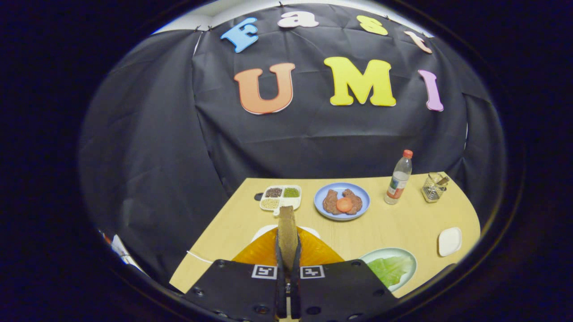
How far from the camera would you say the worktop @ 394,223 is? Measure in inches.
Somewhere near 13.5 inches.

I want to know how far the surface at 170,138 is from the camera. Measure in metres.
It's roughly 0.554 metres from the lens.

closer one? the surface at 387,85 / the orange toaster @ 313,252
The orange toaster @ 313,252, I think.

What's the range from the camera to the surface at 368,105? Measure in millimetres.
Roughly 594 millimetres from the viewpoint.

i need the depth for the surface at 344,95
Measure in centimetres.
Maybe 60.3 centimetres.

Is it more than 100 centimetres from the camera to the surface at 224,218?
no

